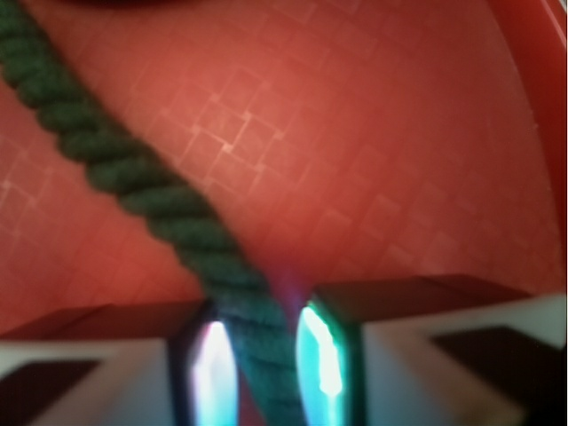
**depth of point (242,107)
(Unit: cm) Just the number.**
6.8

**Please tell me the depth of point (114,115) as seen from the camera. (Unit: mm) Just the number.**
66

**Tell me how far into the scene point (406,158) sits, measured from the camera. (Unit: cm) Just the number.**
6.9

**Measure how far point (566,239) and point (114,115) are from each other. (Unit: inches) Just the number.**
4.7

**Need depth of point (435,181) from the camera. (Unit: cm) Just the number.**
7.0

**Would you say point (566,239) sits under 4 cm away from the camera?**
No.

